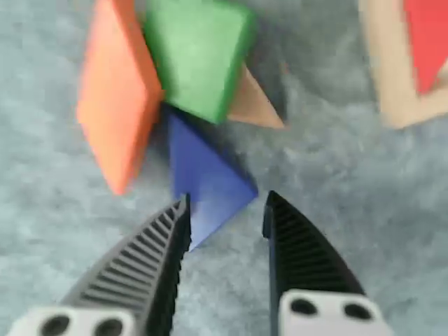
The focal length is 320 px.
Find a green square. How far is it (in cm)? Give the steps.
Location: (198, 40)
Edge pixels: (148, 47), (241, 66)
Size in the image = √((241 − 148)² + (66 − 47)²) = 95 px
Physical size ≈ 3.1 cm
Depth = focal length × physical size / size in the image = 320 × 3.1 / 95 = 10.4 cm
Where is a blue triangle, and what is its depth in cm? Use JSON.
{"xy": [220, 192], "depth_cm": 12.2}
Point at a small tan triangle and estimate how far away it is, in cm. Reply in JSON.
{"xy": [250, 108], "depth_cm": 11.1}
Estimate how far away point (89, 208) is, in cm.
13.6
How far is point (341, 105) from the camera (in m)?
0.120
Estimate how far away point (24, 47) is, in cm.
11.1
